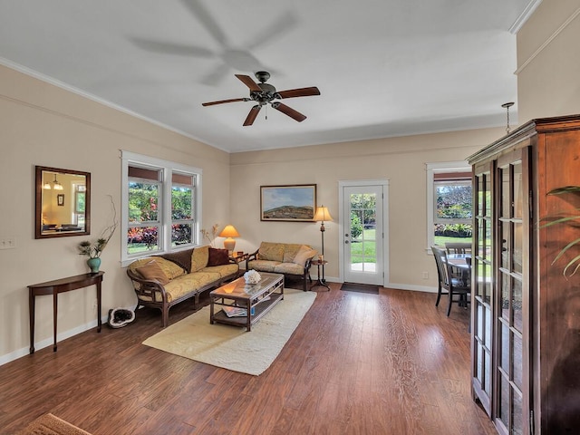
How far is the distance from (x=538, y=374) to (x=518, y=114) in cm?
188

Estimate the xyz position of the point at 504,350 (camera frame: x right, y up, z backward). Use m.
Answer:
(1.30, -0.81, -1.56)

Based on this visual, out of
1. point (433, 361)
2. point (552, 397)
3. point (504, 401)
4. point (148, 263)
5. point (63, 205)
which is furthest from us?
point (148, 263)

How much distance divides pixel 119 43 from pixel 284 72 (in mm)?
1497

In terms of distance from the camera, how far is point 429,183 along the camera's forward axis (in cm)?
470

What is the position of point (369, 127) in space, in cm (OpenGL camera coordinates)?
(137, 156, -443)

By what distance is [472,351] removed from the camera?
2.00 m

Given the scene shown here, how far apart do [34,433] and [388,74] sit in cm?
365

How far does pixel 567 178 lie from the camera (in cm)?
114

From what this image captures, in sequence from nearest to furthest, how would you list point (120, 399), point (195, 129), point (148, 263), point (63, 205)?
1. point (120, 399)
2. point (63, 205)
3. point (148, 263)
4. point (195, 129)

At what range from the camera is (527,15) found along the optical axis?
188 cm

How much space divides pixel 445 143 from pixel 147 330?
5507 mm

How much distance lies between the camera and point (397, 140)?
4879mm

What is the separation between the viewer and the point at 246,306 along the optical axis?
126 inches

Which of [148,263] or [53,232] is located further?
[148,263]

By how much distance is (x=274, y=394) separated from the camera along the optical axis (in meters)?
2.10

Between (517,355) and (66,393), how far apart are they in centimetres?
323

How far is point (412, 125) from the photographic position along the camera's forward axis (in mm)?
4324

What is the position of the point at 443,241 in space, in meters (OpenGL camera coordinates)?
(2.80, -0.44, -4.68)

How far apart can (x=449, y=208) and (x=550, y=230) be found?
3890 millimetres

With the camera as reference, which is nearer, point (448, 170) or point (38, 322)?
point (38, 322)

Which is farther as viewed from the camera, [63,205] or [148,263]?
[148,263]

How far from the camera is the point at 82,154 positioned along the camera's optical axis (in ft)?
10.5
